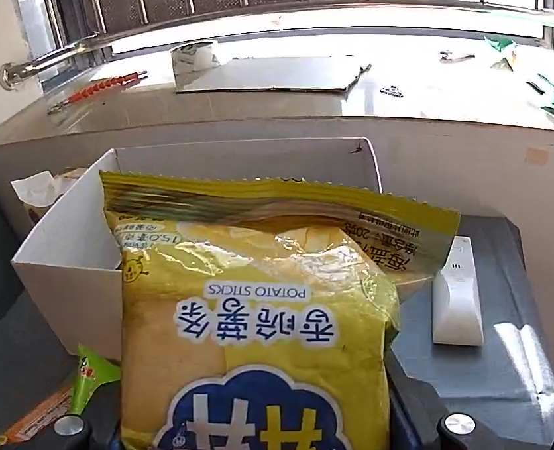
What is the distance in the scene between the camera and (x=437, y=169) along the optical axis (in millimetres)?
449

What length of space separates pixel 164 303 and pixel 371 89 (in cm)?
50.0

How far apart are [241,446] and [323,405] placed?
1.8 cm

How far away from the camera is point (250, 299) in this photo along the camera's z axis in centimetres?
8.4

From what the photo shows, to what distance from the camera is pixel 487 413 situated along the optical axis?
25.7 cm

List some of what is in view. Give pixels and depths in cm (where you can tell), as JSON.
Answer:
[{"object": "open white cardboard box", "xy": [70, 260]}, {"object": "grey-blue cloth-covered table", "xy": [481, 380], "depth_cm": 28.3}]

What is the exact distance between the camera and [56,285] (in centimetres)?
28.2

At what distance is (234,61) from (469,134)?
484 millimetres

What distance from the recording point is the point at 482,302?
35.0cm

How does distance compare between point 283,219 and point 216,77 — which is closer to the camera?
point 283,219

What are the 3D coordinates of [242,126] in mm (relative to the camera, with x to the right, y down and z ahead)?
(-40, -118, 476)

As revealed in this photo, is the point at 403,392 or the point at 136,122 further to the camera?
the point at 136,122

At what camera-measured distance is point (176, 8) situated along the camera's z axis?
0.833 metres

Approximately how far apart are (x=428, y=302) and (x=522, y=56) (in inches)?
19.94

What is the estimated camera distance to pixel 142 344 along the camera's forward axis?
8.0 centimetres

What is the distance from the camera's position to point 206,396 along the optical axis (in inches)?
2.93

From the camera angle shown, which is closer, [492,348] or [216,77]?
[492,348]

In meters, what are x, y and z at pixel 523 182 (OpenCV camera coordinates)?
(0.300, -0.054, 0.429)
